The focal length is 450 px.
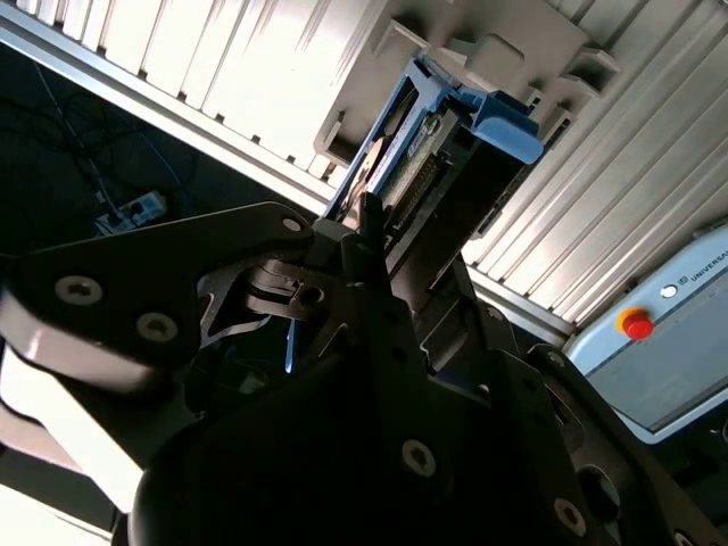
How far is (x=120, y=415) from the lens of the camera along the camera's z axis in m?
0.067

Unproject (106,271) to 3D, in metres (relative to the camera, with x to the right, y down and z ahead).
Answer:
(-0.043, 0.000, 0.075)

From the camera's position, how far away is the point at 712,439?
70.83 inches

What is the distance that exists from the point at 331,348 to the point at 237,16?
40.4cm

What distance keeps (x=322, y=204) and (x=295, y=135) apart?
7.7cm

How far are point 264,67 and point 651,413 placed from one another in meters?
0.635

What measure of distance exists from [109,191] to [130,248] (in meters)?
1.492

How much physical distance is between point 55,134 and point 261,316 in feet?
4.953

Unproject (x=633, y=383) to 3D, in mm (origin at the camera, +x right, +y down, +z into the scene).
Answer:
(344, 144, 567)

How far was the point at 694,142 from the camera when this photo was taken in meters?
0.450

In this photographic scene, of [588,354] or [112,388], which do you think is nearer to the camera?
[112,388]

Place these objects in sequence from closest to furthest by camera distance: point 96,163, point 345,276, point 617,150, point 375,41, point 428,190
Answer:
1. point 345,276
2. point 428,190
3. point 375,41
4. point 617,150
5. point 96,163

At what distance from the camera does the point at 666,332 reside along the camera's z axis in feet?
1.725

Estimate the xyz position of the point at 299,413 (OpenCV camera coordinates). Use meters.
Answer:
(-0.010, 0.023, 0.073)

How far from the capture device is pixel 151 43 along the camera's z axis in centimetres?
41.2

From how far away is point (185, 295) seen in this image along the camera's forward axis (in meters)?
0.079

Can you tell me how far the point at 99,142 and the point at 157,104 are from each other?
41.02 inches

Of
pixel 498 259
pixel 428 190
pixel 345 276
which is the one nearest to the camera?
pixel 345 276

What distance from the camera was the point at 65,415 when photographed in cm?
6.7

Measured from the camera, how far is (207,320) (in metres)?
0.095

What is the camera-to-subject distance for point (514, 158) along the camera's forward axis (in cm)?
11.9

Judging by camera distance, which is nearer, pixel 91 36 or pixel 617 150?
pixel 91 36

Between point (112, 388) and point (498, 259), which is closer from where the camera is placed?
point (112, 388)
